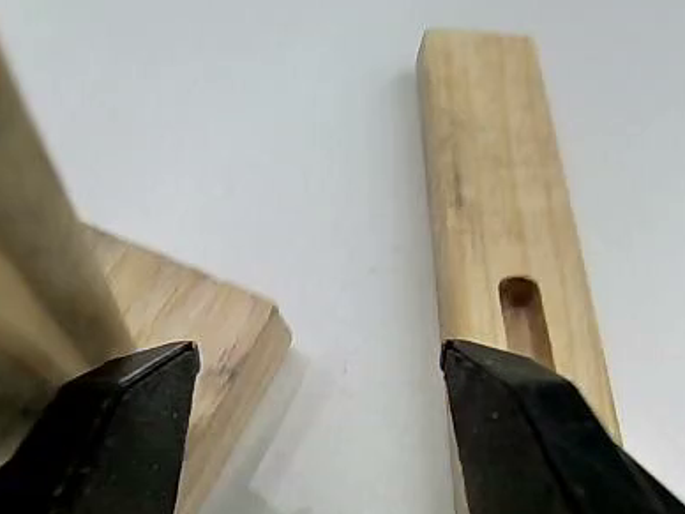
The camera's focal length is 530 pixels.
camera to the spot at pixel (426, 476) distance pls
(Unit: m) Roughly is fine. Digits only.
0.14
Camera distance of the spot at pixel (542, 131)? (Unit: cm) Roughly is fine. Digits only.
17
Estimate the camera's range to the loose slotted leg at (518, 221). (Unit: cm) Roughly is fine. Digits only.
15
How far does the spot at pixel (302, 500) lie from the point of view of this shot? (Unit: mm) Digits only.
131
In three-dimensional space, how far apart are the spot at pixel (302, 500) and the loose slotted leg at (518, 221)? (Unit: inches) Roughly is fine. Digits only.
4
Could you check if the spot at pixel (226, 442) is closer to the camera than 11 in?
Yes.
